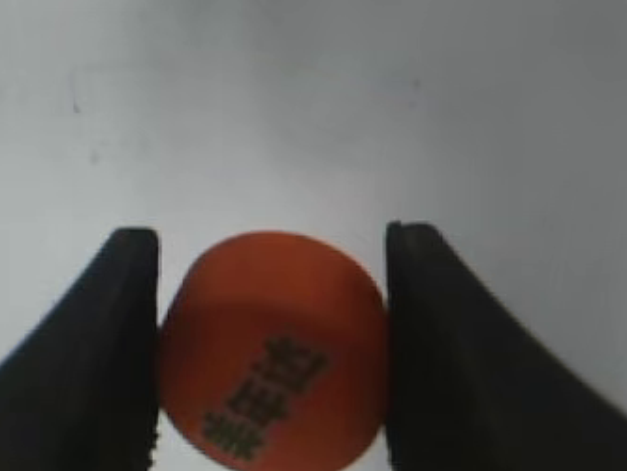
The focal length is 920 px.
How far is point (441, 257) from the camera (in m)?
0.11
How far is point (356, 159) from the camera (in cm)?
15.7
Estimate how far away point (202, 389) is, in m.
0.11
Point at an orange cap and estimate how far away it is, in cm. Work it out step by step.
Location: (273, 358)
Endpoints: (159, 356), (386, 356)
Size in pixels = 386 - 159 = 227 px
True size ≈ 2.6 cm
Distance = focal length × true size / size in pixels = 920 × 2.6 / 227 = 10.5 cm
